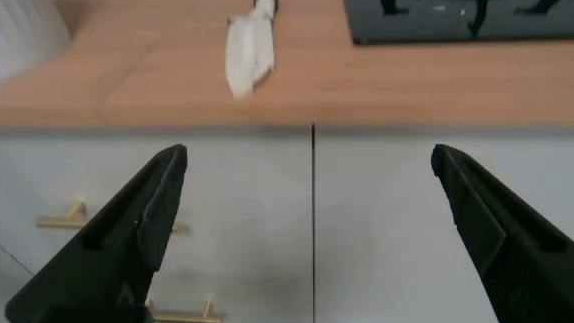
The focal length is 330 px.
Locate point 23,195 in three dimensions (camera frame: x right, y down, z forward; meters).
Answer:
(-0.280, 0.036, 0.344)

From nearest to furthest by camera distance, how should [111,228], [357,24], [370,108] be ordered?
[111,228] → [370,108] → [357,24]

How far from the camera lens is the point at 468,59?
0.850ft

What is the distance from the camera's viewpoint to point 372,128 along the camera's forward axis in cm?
25.3

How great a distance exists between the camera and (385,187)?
30.7cm

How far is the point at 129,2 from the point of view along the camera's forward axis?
389 millimetres

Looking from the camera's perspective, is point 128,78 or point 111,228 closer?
point 111,228

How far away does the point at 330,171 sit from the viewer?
0.29 metres

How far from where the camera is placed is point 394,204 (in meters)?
0.33

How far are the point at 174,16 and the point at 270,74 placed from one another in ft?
0.54

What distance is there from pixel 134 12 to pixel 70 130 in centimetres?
17.2

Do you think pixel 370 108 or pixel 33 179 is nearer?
pixel 370 108

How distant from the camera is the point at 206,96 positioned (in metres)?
0.24

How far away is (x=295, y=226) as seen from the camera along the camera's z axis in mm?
368

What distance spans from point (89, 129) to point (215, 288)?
331 mm

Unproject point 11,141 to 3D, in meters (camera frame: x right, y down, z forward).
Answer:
(-0.241, -0.017, 0.283)

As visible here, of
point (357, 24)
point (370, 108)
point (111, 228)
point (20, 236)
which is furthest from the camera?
point (20, 236)

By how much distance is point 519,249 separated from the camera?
0.08 meters

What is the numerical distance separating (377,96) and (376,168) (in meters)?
0.08

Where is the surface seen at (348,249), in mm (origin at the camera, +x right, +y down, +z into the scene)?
(76, 109, 404)

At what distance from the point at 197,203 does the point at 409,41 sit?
25.6cm

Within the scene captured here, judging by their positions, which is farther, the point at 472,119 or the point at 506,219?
the point at 472,119

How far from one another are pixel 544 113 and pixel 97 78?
0.34 metres
